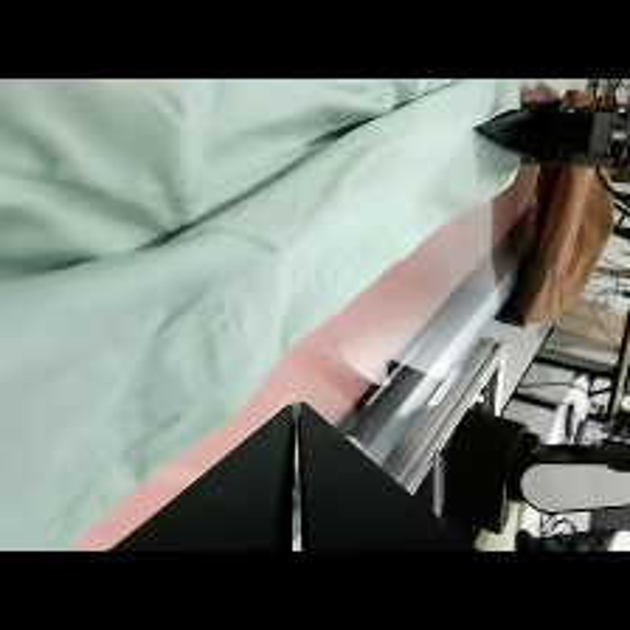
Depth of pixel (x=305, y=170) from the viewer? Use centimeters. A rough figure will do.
43

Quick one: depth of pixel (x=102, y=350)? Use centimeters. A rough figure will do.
31

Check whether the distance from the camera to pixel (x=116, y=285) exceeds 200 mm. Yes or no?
yes

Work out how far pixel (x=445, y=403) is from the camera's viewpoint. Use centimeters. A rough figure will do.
80

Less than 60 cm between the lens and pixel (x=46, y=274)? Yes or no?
yes

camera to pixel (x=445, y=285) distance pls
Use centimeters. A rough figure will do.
74

